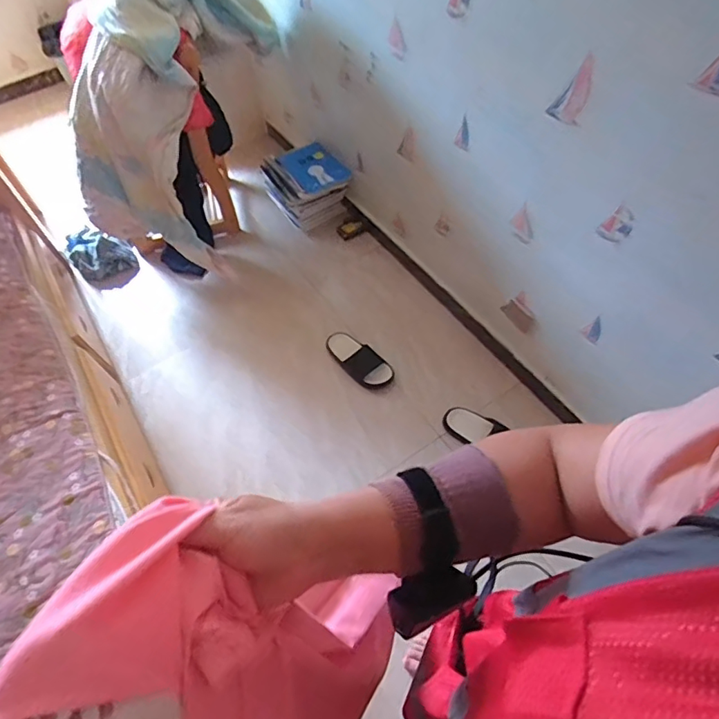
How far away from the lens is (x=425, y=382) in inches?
63.47

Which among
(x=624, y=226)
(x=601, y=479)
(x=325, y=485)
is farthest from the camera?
(x=325, y=485)

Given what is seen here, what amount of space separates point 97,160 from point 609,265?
1.490 m

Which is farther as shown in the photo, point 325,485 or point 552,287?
point 325,485

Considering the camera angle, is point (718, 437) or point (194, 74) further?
point (194, 74)

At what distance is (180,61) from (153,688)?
1679 millimetres

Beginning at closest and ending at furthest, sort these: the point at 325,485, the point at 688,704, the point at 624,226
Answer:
the point at 688,704 → the point at 624,226 → the point at 325,485

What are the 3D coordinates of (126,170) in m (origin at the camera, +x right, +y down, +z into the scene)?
(-0.722, -0.587, 1.596)

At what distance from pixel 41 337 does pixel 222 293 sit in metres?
0.597

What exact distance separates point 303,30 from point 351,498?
1706 millimetres

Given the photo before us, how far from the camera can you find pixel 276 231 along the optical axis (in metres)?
2.034

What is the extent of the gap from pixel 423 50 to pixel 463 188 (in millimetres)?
347

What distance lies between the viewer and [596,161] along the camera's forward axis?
1.014 m

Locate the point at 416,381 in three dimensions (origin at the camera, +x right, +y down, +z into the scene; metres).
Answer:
(0.180, 0.071, 1.619)

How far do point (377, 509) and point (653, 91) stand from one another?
866mm

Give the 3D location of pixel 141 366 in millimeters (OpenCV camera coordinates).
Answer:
(-732, 22, 1724)

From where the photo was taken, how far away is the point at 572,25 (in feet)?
2.872

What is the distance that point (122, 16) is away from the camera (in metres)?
1.405

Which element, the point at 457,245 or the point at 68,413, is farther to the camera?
the point at 457,245

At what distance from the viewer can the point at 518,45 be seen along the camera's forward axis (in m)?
1.023

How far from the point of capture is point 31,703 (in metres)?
0.253

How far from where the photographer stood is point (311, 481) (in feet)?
4.950

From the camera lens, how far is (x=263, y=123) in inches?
88.23
